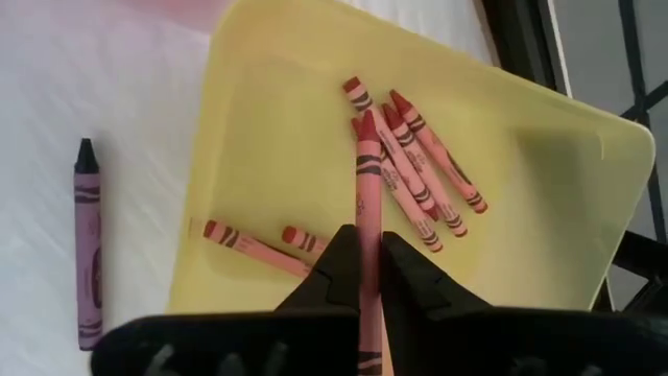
In the gripper's frame of reference, is the yellow bin @ 282,136 up or down from the jaws' axis, and how much in inches? Number only. Use signs: + is down.
-1.0
Find: distance between gripper tips and the red crayon @ 364,179. Give it in inches. Number only.
0.9
Sideways adjustment for the purple crayon @ 88,245 in inches? Number only. Use signs: + is right.
-4.2
